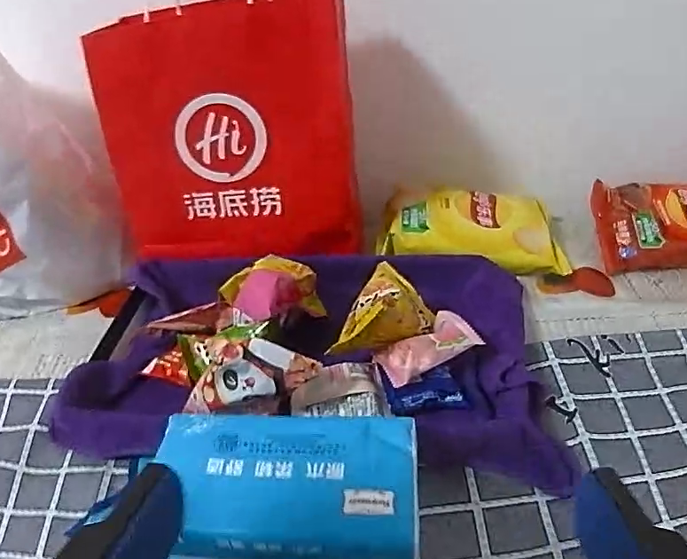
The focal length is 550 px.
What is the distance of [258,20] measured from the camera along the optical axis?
0.399 m

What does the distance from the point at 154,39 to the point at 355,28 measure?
0.707 ft

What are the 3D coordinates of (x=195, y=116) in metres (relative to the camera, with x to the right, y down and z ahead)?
(-0.130, -0.143, 0.452)

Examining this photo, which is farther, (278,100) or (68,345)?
(68,345)

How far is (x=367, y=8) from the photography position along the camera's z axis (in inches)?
20.38

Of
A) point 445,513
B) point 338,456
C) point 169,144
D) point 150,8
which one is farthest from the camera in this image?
point 150,8

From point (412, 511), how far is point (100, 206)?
0.436m

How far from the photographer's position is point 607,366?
1.301 feet

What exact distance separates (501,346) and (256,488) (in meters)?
0.209

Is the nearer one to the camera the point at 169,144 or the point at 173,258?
the point at 169,144

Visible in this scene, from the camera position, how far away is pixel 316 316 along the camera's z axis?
0.472 metres

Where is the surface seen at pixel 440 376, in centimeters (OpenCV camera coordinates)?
(7.0, 7.0, 38.8)

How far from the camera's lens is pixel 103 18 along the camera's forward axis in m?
0.519

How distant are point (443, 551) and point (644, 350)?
0.808ft

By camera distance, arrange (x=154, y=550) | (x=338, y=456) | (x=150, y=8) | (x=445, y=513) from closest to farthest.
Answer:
(x=154, y=550), (x=338, y=456), (x=445, y=513), (x=150, y=8)

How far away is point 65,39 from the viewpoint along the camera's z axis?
0.530 metres

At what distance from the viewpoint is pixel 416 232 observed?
51.8 cm

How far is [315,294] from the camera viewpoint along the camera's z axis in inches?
18.72

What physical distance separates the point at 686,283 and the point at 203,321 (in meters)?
0.484

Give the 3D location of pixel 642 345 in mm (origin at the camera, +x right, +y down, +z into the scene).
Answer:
(250, 52, 407)

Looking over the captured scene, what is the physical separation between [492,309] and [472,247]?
9.2 cm

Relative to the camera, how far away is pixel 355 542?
24.9 centimetres

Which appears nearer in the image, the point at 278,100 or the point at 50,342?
the point at 278,100
